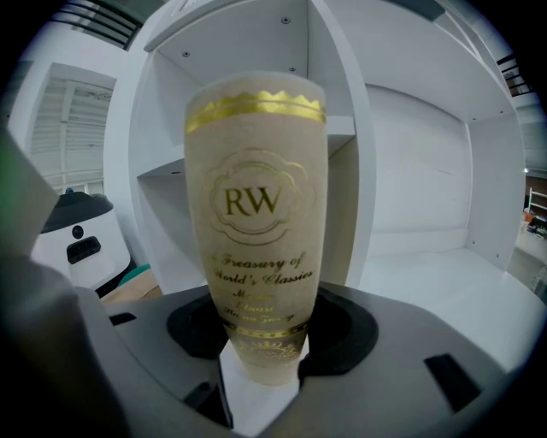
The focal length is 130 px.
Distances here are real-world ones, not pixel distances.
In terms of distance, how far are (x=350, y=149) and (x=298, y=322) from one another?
0.127 meters

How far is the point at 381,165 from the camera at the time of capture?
0.877ft

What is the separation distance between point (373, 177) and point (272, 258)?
9.2 cm

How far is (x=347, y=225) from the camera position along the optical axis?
105 mm

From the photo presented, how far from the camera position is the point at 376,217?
295mm

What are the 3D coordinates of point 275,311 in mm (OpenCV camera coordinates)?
(1, 47, 56)

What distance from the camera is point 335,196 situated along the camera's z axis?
0.423 feet

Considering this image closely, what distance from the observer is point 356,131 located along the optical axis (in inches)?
2.88

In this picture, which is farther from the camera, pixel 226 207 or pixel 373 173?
pixel 373 173

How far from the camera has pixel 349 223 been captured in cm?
10.2

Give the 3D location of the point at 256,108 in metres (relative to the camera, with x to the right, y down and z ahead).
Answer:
(-0.005, -0.032, 0.031)

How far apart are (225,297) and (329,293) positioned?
0.206 ft

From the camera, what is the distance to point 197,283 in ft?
0.778

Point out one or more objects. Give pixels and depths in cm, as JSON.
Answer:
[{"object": "tan book", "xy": [257, 223], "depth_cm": 4.3}]

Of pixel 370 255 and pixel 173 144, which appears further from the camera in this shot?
pixel 370 255

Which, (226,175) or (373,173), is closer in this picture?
(226,175)

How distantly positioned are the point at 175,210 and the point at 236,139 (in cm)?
22.8

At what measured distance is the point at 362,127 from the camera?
0.071 metres
